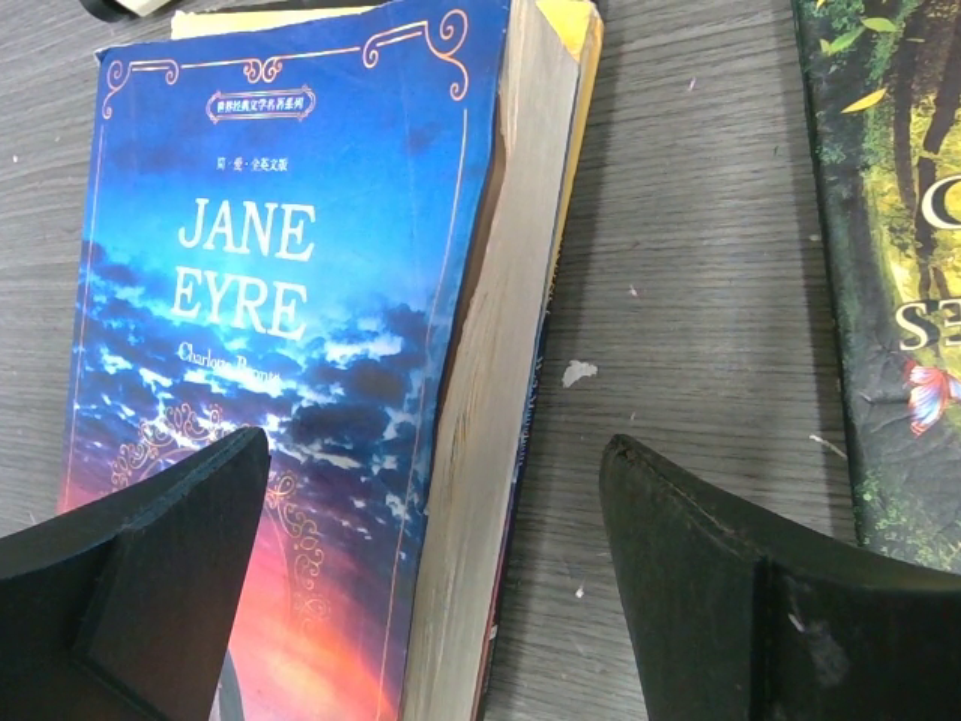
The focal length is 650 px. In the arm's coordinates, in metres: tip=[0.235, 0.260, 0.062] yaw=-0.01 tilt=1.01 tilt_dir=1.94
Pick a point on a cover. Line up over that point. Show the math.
Cover: at (948, 78)
Spot straight below the gripper: (429, 447)
Error right in the picture ≈ 0.102 m
Error up in the picture ≈ 0.077 m
Picture right, in the arm's axes = (cos(yaw), sin(yaw)) = (cos(-0.01), sin(-0.01)) = (1.000, -0.010)
Picture up, in the arm's axes = (-sin(yaw), cos(yaw)) = (0.010, 1.000)
Move = error right × picture right + error up × picture up = 0.102 × (1.000, -0.010) + 0.077 × (0.010, 1.000) = (0.103, 0.076) m
Goal = tip + move = (0.235, 0.260) + (0.103, 0.076) = (0.338, 0.336) m
Distance to move = √(0.103² + 0.076²) = 0.128 m
Lined up before moving (within 0.02 m)? 0.128 ≥ 0.02, so no
